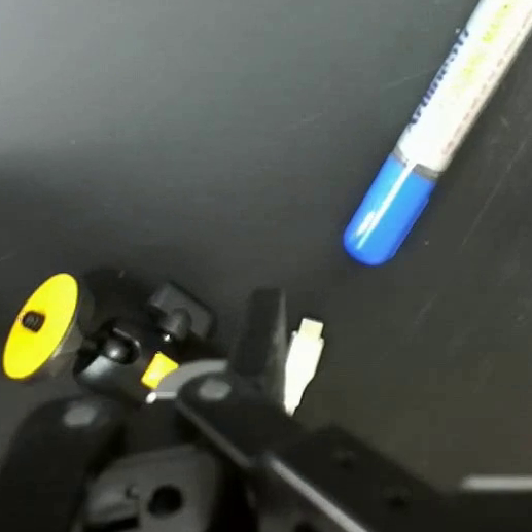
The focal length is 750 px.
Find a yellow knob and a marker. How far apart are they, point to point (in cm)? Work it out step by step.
Yellow knob: pixel (40, 326), depth ≈ 22.7 cm
Marker: pixel (475, 68), depth ≈ 23.1 cm
Gap in the image plane ≈ 15.3 cm
Depth gap = 23.1 - 22.7 = 0.4 cm
Straight-line distance = √(gap in the image plane² + depth gap²) = √(15.3² + 0.4²) = 15.3 cm
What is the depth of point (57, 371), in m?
0.222
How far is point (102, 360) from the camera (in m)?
0.236
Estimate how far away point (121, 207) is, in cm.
25.8
